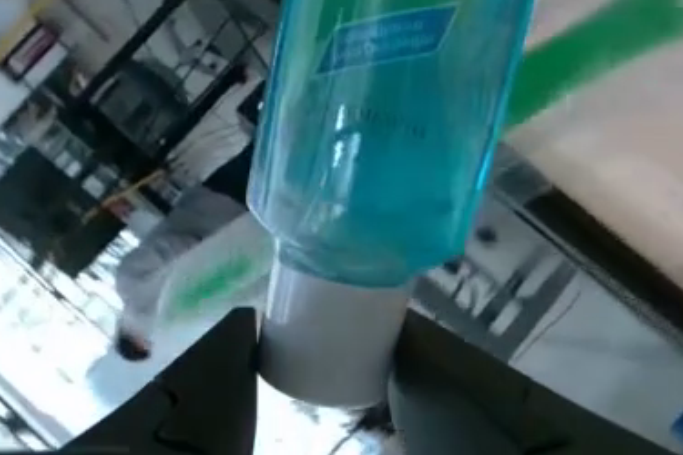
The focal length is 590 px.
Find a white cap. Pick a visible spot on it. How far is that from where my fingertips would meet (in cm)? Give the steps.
Where the fingertips would meet: pixel (320, 327), depth ≈ 11.0 cm
White cap: pixel (330, 326), depth ≈ 8.9 cm
Ahead = object depth - fingertip depth = 8.9 - 11.0 = -2.1 cm
Right of the fingertips ≈ 0.0 cm
Down from the fingertips ≈ -0.4 cm
Distance = √(ahead² + right² + down²) = √((-2.1)² + 0.0² + (-0.4)²) = 2.1 cm
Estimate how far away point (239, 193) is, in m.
2.61
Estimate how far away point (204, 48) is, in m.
2.83
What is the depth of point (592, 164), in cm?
24.9
